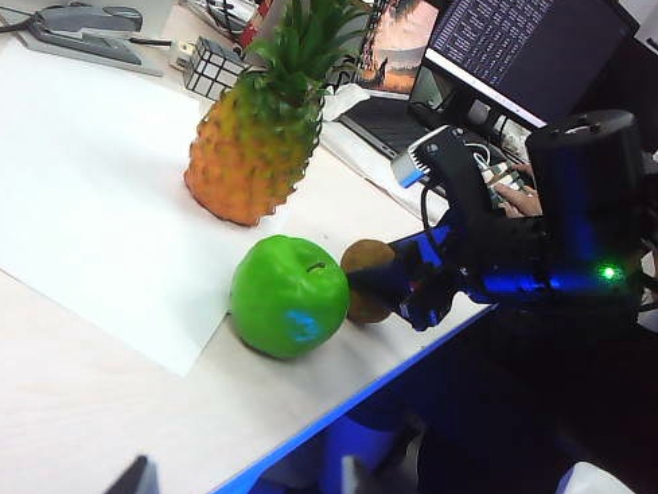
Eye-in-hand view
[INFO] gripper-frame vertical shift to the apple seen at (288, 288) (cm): down 14.2
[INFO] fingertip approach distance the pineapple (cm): 40.5
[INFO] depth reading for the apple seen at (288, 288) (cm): 38.2
